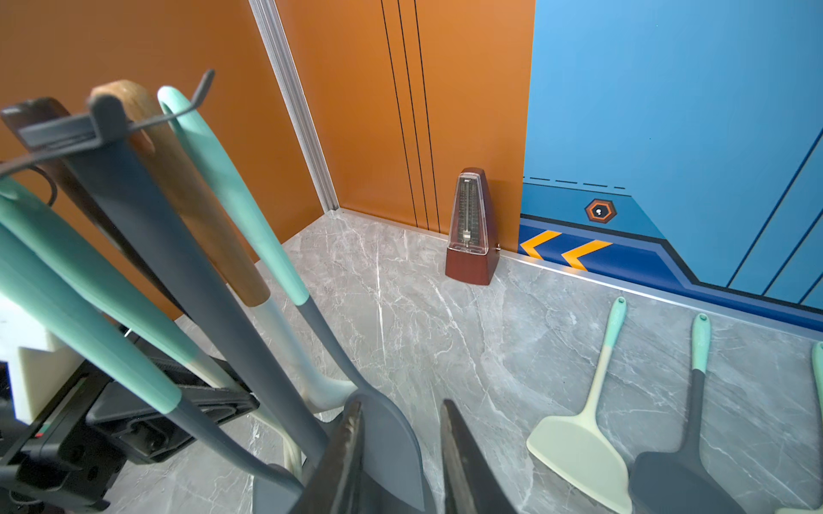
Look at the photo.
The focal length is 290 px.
Input: How far is the spatula at 567,441 laterally from where the fingertips are?
Output: 19.0cm to the right, roughly.
Input: How should the TCP move vertically in its camera image, up or down, to point straight at the spatula at 567,441?
Output: It has to go down to point at the spatula at 567,441.
Input: The spatula at 567,441: how far in front of the fingers, along the direction the hand points?
Output: Estimated 14.6cm.
